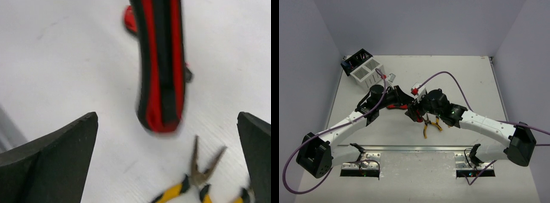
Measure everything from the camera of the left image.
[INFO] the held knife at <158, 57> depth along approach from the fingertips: 0.040 meters
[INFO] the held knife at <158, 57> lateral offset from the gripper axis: left by 0.006 meters
